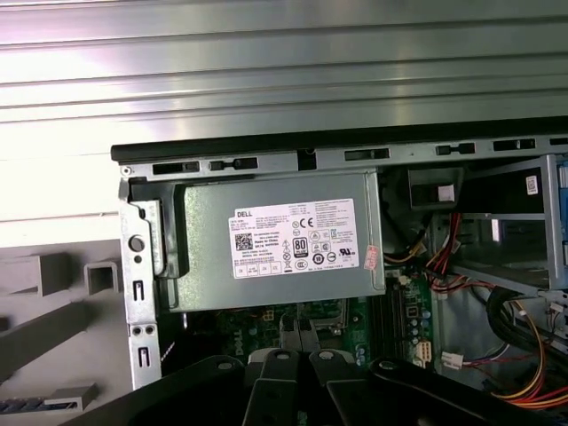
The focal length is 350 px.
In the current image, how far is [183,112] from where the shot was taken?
368 millimetres

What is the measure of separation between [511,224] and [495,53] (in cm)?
18.6

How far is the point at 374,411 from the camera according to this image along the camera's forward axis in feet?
0.262

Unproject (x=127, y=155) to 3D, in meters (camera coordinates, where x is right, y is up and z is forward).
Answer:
(-0.088, 0.036, 0.199)

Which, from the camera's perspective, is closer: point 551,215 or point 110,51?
point 551,215

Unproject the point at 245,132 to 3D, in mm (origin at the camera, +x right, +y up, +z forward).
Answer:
(-39, 92, 370)

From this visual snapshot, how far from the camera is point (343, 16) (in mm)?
371

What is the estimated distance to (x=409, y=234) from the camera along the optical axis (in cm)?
37.2

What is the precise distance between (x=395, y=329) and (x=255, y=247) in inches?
8.56

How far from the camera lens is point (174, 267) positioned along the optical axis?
0.668ft

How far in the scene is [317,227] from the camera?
21.7 cm

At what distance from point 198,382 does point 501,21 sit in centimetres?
46.2

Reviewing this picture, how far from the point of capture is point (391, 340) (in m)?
0.359

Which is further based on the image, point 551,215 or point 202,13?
point 202,13

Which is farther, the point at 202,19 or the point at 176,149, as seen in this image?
the point at 202,19

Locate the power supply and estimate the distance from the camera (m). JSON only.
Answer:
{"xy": [275, 240], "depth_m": 0.216}

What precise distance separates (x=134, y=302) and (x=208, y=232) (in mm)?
57

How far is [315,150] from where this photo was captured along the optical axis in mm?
207
